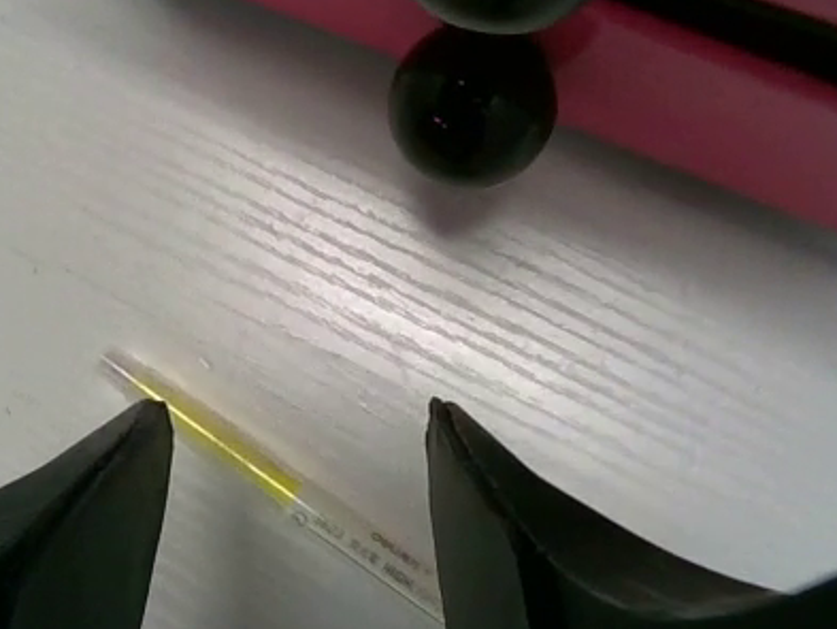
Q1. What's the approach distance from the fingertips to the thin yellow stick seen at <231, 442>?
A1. About 1.6 cm, forward only.

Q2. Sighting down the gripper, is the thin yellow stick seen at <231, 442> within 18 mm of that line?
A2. No.

